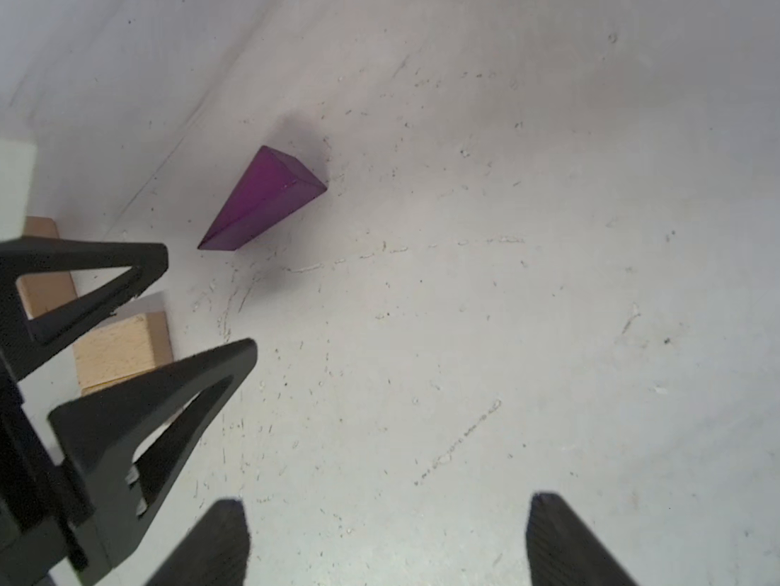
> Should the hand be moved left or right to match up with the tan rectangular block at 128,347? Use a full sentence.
In the photo, the tan rectangular block at 128,347 is found to the left of the gripper.
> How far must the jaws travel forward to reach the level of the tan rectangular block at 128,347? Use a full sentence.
The fingertips would come level with the tan rectangular block at 128,347 after a forward move of 15.5 centimeters.
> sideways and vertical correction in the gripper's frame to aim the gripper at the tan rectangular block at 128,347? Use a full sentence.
To center the tan rectangular block at 128,347 on the tool axis, the gripper moves 14.5 centimeters to the left and 7.7 centimeters down.
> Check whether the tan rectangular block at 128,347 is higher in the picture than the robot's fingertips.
Yes.
